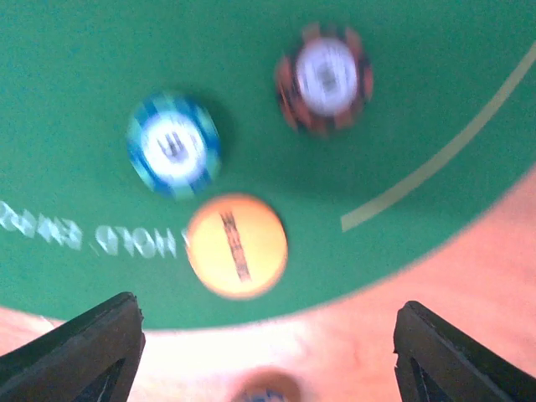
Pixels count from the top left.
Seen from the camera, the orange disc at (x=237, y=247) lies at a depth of 16 centimeters.
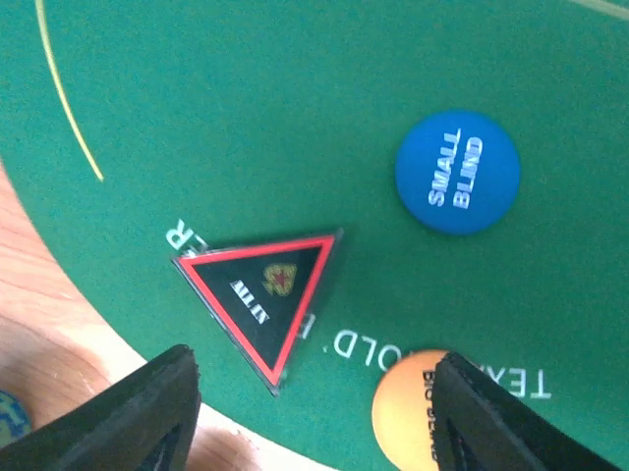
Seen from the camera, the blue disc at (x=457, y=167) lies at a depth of 15 centimeters.
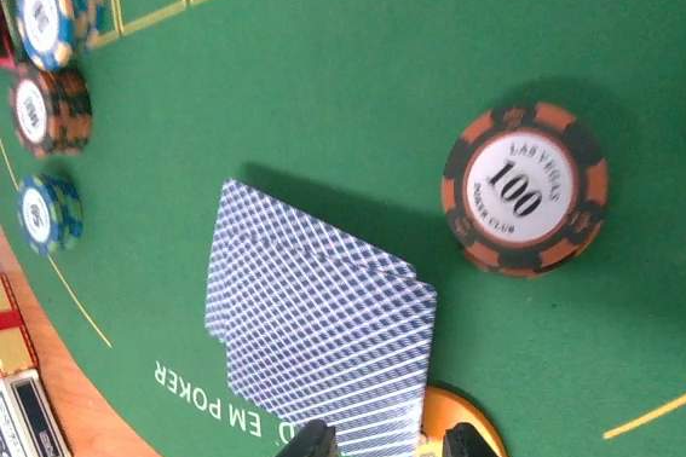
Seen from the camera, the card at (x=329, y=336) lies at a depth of 15 centimeters.
